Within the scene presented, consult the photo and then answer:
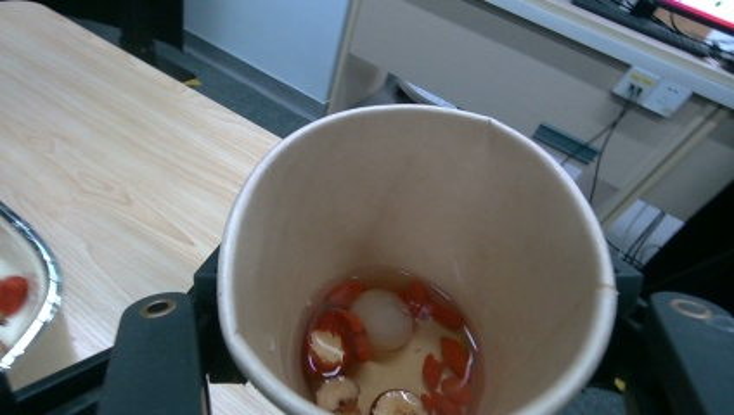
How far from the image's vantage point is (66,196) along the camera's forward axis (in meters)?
0.317

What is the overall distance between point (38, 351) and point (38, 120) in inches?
13.59

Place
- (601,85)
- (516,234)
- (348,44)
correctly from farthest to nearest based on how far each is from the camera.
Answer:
(348,44) → (601,85) → (516,234)

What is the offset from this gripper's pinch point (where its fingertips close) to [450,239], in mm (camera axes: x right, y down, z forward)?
(19, 4, 10)

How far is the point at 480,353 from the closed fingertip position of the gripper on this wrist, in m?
0.049

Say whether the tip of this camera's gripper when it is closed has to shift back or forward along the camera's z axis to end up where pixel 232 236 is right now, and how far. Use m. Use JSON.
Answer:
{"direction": "back", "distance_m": 0.043}

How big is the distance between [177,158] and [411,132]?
0.357m

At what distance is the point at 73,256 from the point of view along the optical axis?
0.281 m

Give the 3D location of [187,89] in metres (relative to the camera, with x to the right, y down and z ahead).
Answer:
(-0.230, -0.153, 0.484)

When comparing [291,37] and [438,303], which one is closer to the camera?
[438,303]

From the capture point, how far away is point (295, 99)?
1.670 m

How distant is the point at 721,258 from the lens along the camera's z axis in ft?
3.064

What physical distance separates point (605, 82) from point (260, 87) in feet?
4.418

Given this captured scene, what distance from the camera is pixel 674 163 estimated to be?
116.1cm

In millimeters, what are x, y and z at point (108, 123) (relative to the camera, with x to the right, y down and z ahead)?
(-273, -89, 396)

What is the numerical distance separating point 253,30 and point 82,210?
1508mm

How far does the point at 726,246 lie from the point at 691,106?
408 millimetres

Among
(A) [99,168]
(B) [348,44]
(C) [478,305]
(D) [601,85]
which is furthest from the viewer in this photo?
(B) [348,44]

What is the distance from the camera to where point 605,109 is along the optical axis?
1.170m

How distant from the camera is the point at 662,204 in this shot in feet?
4.118

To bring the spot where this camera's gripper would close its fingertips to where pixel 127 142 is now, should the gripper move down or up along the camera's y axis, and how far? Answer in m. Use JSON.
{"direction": "up", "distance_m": 0.073}

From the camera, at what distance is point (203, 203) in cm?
35.4

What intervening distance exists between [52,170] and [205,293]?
36.3cm

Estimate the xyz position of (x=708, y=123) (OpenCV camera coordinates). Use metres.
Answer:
(0.984, -0.241, 1.072)

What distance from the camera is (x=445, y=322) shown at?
132 mm

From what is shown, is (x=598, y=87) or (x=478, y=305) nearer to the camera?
(x=478, y=305)

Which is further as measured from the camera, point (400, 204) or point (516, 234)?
point (400, 204)
